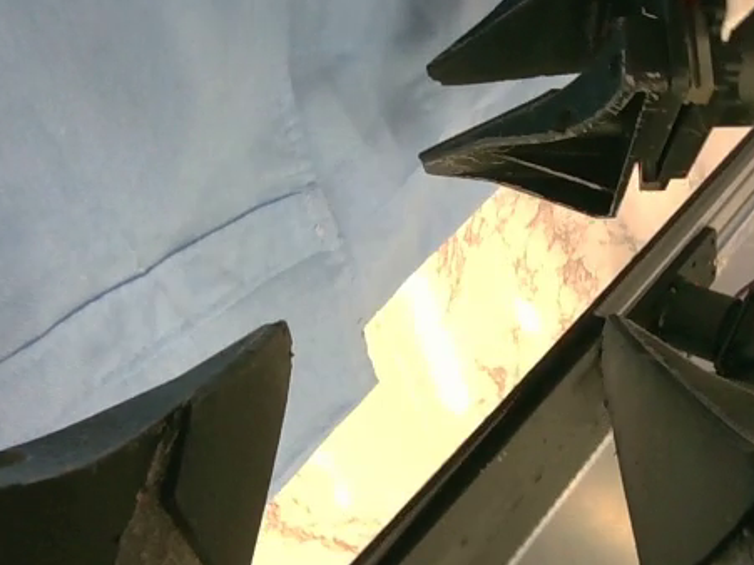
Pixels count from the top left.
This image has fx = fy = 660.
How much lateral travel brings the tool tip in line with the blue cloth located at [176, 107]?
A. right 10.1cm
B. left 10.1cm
B
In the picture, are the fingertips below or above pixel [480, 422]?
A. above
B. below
A
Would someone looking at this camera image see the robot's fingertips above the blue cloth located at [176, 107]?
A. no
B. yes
A
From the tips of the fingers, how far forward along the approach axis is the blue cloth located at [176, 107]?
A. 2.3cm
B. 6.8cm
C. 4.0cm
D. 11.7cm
D
